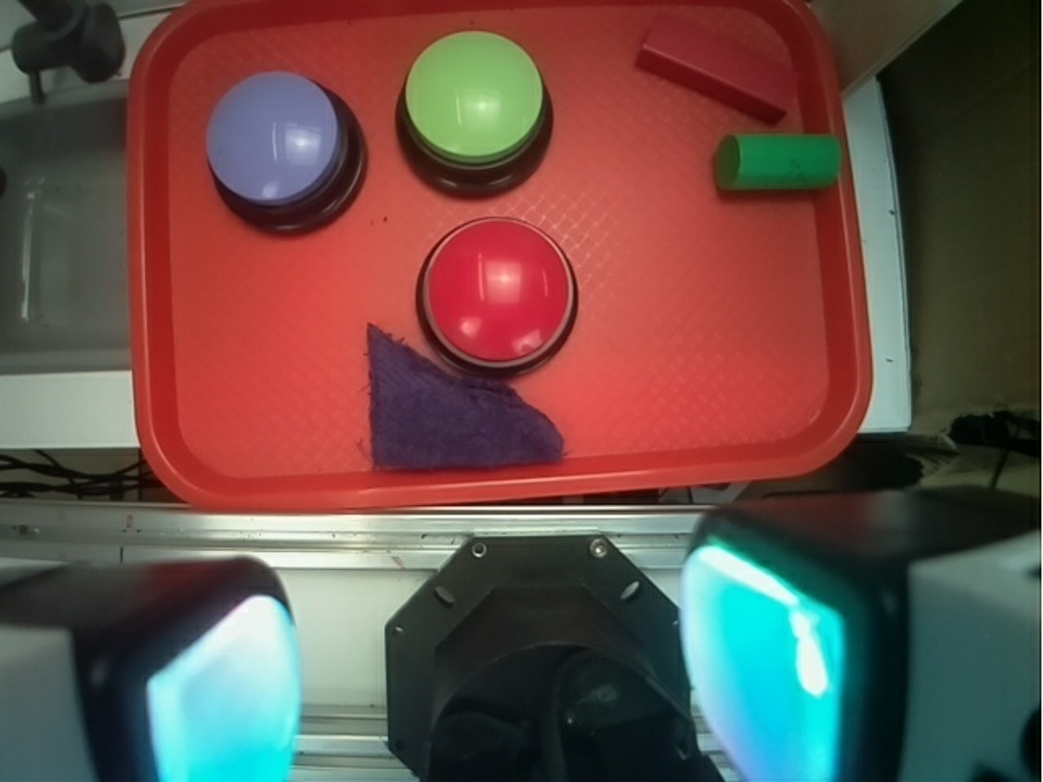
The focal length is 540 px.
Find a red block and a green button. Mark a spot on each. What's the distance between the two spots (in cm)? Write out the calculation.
Red block: pixel (682, 52), depth ≈ 29.7 cm
Green button: pixel (473, 85), depth ≈ 27.4 cm
Offset in the image plane ≈ 12.4 cm
Depth offset = 29.7 - 27.4 = 2.3 cm
Total distance = sqrt(offset in the image plane^2 + depth offset^2) = sqrt(12.4^2 + 2.3^2) = 12.6 cm
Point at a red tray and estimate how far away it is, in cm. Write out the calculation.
Location: (711, 365)
Edges: (131, 255), (859, 255)
Apparent size = 859 - 131 = 728 px
Real size ≈ 41.3 cm
Distance = focal length * real size / apparent size = 540 * 41.3 / 728 = 30.6 cm
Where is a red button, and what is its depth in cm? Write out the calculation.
Location: (497, 284)
Edges: (419, 295), (576, 295)
Apparent size = 576 - 419 = 157 px
Real size ≈ 8.2 cm
Distance = focal length * real size / apparent size = 540 * 8.2 / 157 = 28.2 cm
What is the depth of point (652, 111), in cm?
30.9
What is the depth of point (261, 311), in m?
0.302
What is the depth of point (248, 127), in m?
0.274
